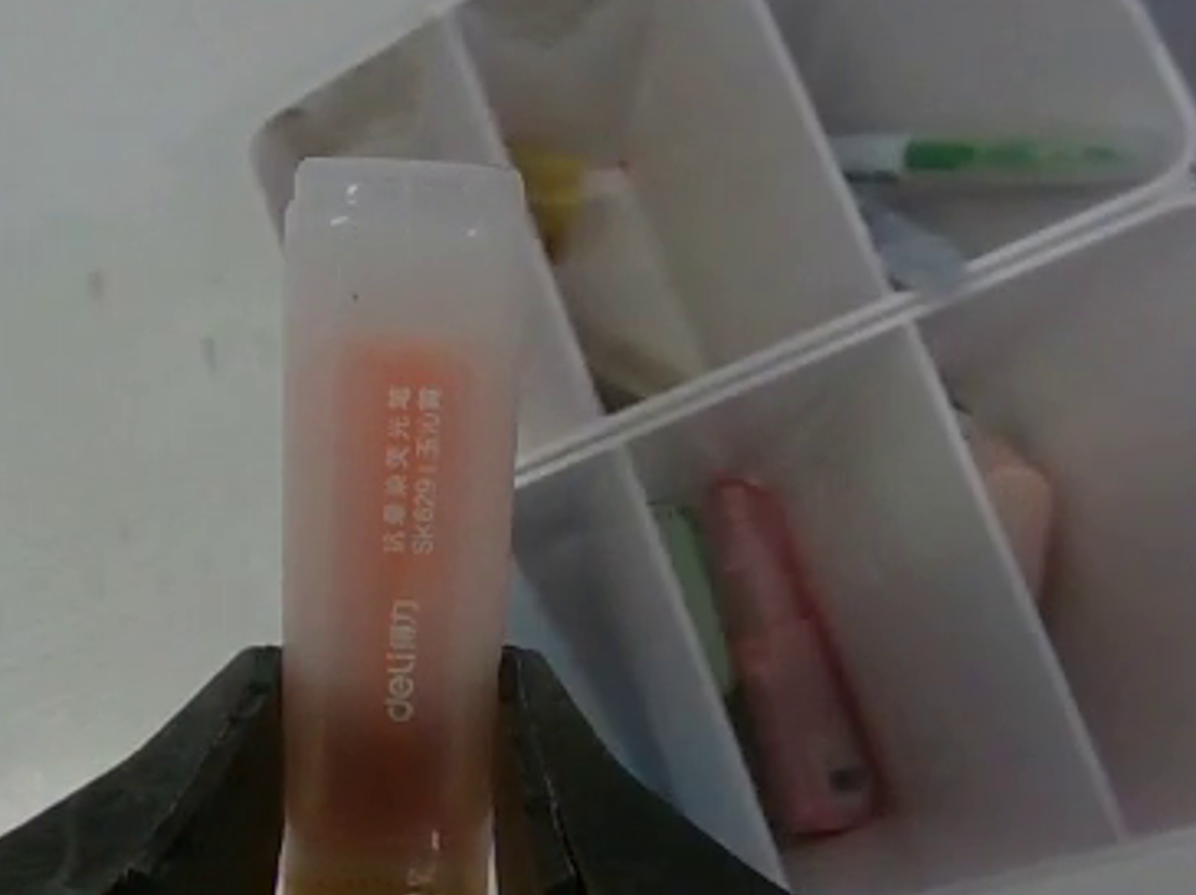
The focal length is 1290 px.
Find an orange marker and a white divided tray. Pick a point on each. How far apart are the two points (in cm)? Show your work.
Orange marker: pixel (404, 398), depth ≈ 12.7 cm
White divided tray: pixel (1066, 250), depth ≈ 20.6 cm
Offset in the image plane ≈ 10.9 cm
Depth offset = 20.6 - 12.7 = 7.9 cm
Straight-line distance = sqrt(offset in the image plane^2 + depth offset^2) = sqrt(10.9^2 + 7.9^2) = 13.5 cm
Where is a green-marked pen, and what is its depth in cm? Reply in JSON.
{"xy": [984, 155], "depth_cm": 23.4}
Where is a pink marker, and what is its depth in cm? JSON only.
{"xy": [794, 667], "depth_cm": 30.2}
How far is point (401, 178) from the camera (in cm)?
12.4
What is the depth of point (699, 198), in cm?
29.1
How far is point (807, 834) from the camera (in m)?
0.299
